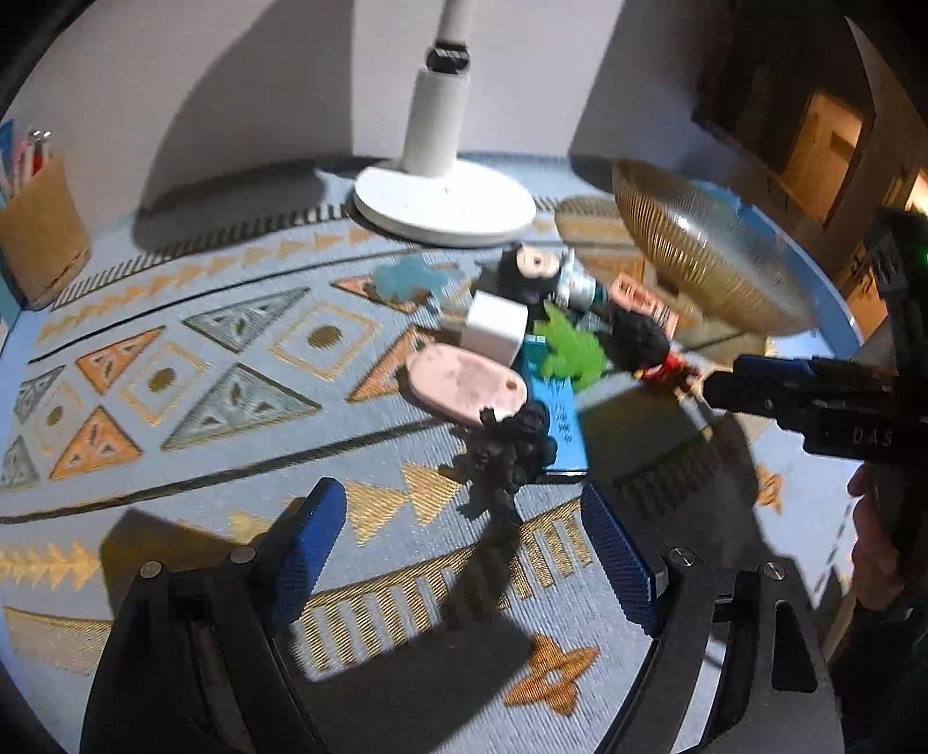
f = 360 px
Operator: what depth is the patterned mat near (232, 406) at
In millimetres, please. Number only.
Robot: 146
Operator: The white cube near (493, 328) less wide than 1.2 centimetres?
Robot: nope
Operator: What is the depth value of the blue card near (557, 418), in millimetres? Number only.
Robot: 160
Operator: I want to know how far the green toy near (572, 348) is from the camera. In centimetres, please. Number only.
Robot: 17.0
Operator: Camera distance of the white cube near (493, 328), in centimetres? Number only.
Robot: 16.8
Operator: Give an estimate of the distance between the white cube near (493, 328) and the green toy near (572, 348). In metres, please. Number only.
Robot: 0.040
